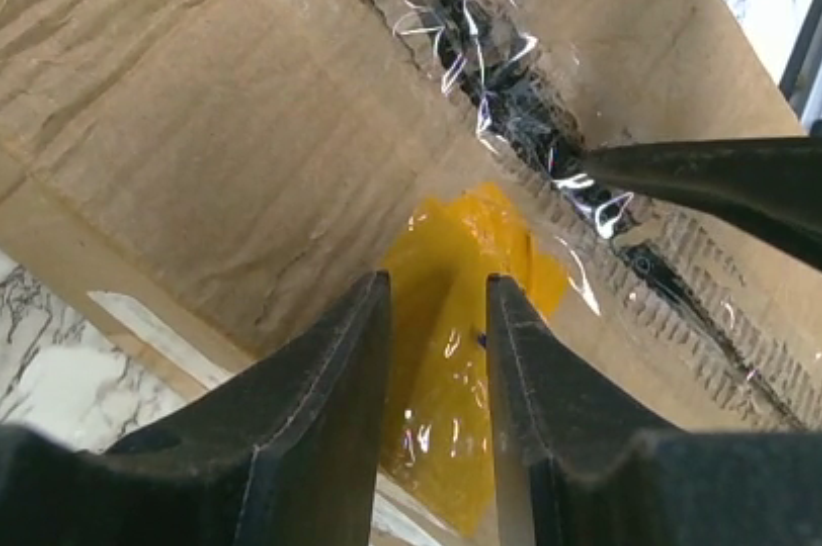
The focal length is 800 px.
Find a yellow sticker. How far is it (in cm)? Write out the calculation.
Pixel: (442, 304)
Edges: (401, 484), (503, 196)
Apparent span = sqrt((503 - 401)^2 + (484 - 196)^2) = 306 px
Actual span: about 6.0 cm
Distance from the camera = focal length * actual span / apparent span = 800 * 6.0 / 306 = 15.7 cm
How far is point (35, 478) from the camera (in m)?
0.038
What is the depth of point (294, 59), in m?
0.143
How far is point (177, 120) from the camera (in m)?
0.129
